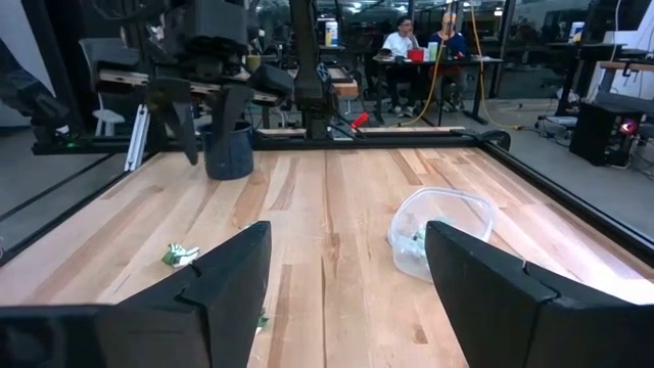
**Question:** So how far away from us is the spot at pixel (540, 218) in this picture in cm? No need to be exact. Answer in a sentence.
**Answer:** I'd estimate 47 cm.

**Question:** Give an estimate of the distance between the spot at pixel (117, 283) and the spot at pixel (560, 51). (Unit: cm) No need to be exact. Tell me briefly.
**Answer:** approx 478 cm

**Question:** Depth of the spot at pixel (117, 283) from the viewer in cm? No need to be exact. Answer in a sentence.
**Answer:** The camera is 35 cm from the spot at pixel (117, 283).

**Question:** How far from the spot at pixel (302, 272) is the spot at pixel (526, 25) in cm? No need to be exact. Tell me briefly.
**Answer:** Roughly 449 cm in a straight line.

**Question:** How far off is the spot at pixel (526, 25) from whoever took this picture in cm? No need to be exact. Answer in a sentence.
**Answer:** That's 372 cm.

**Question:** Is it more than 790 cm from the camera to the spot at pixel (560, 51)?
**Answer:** nope

